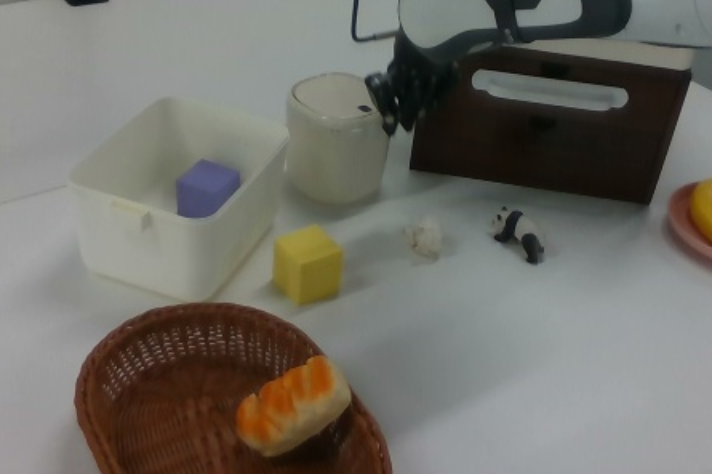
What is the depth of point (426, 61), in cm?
110.4
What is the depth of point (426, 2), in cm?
90.4
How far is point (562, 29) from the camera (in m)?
0.815
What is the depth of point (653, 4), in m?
0.768
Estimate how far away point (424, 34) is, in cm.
91.9
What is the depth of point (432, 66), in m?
1.109
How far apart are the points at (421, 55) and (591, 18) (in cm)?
32.9
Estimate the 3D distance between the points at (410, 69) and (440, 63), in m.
0.042
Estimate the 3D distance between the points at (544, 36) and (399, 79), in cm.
32.8
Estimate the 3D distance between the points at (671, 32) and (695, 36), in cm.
1.9
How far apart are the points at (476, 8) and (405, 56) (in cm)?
24.6
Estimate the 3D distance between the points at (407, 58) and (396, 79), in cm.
3.5
